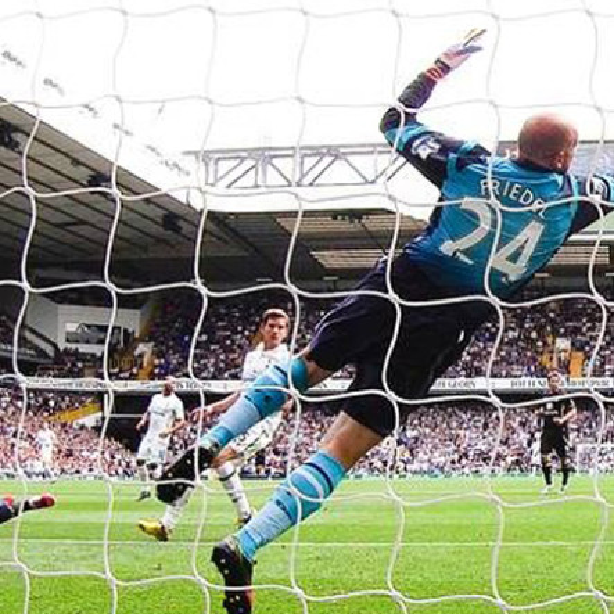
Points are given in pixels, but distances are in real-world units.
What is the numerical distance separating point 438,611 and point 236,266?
22.3 meters

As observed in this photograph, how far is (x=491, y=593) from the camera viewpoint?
5.04 meters

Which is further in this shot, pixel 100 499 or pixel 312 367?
pixel 100 499

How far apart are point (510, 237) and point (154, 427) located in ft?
28.7

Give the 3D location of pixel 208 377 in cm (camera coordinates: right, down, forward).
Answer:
(-212, 152, 2454)

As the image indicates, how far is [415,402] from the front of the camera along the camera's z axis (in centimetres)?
333

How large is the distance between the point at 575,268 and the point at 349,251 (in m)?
5.31

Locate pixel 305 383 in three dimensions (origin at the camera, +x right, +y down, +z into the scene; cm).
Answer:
(0, 24, 353)

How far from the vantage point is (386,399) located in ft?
11.1

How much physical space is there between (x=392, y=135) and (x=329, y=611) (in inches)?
81.6

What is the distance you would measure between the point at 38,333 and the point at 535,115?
2636 cm

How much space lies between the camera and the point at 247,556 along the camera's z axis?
3.23 meters

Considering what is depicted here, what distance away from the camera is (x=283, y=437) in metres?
22.5

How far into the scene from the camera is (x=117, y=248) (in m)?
24.1

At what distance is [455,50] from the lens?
329 centimetres

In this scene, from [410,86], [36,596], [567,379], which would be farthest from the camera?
[567,379]

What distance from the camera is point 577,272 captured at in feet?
82.9

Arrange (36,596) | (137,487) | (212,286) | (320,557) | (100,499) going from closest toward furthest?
1. (36,596)
2. (320,557)
3. (100,499)
4. (137,487)
5. (212,286)

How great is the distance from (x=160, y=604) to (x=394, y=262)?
2078mm

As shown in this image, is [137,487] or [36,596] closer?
[36,596]

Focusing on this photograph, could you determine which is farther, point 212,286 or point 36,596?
point 212,286

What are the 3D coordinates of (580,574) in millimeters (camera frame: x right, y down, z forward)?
(1369, 1342, 5674)

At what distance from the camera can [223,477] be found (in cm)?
604
